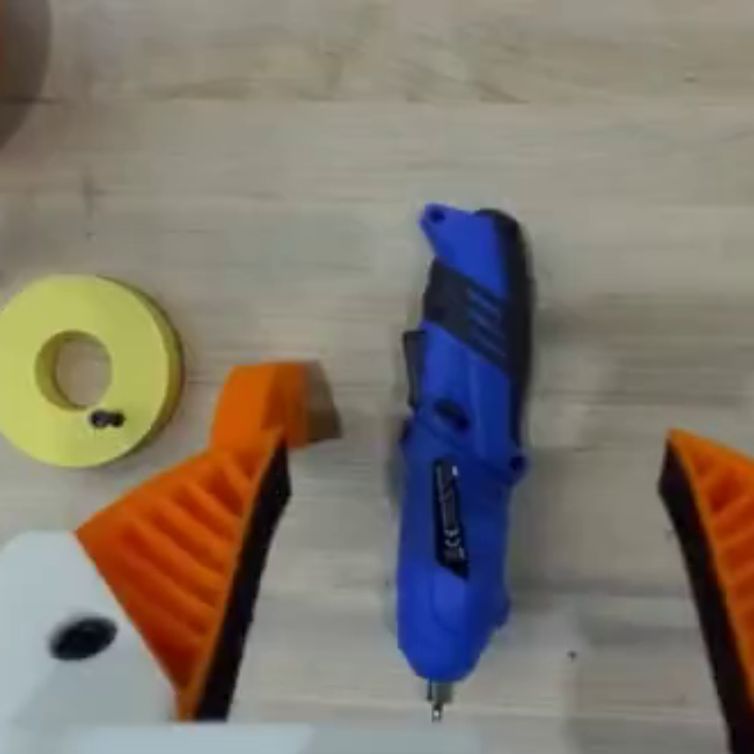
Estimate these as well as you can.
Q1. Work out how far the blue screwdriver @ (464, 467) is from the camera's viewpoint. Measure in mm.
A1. 347 millimeters

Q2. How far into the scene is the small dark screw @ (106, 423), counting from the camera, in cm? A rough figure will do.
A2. 37 centimeters

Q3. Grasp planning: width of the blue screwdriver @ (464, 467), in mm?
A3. 53 millimeters

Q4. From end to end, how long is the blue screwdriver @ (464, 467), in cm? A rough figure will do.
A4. 21 centimeters

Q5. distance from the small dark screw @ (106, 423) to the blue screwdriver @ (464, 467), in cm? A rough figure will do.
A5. 16 centimeters

